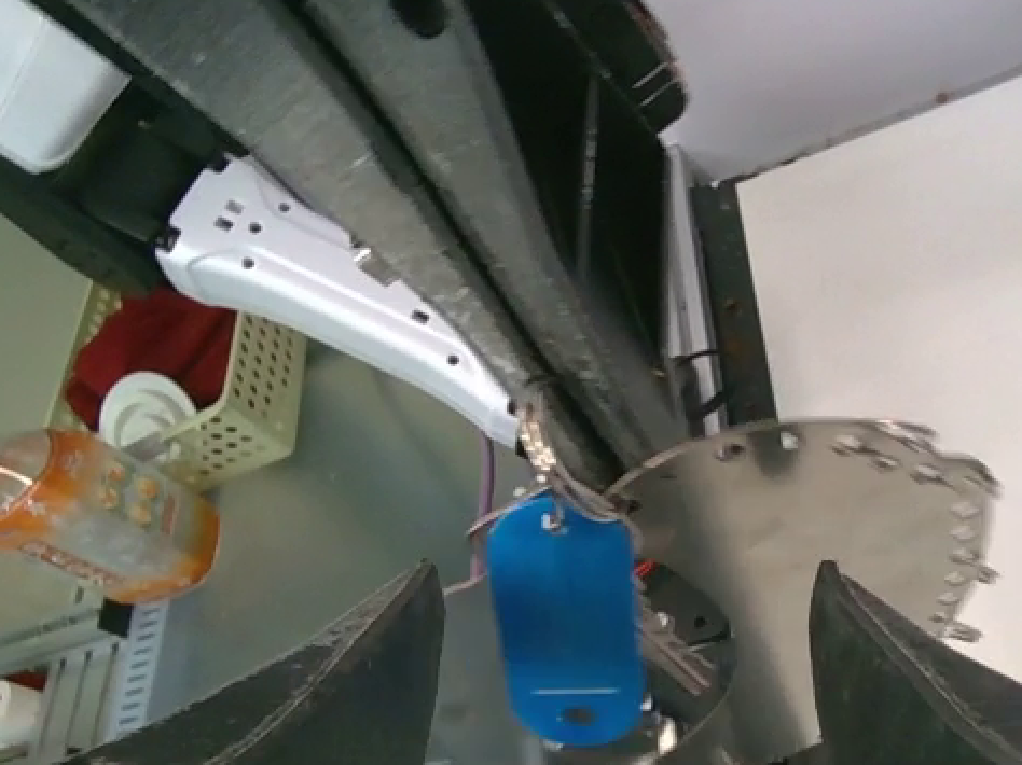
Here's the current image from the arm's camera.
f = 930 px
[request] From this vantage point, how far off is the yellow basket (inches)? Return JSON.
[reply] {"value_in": 28}
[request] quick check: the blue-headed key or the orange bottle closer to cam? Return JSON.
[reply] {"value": "blue-headed key"}
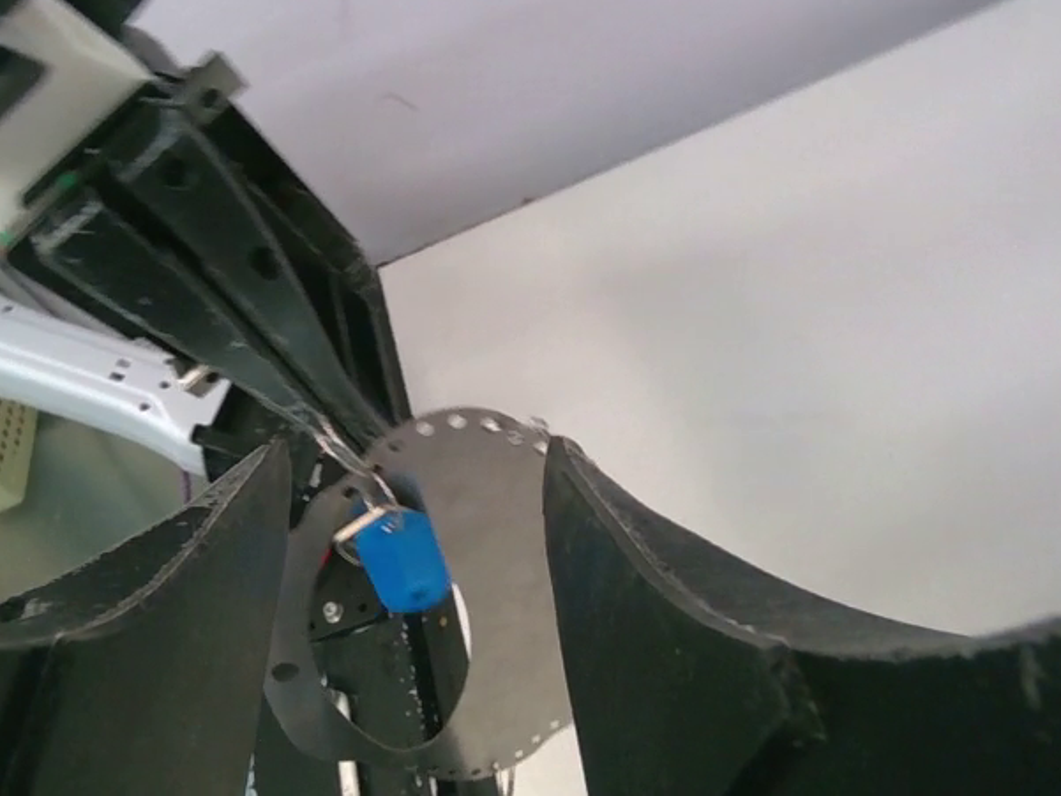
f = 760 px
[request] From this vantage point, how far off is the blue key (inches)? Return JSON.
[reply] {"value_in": 8}
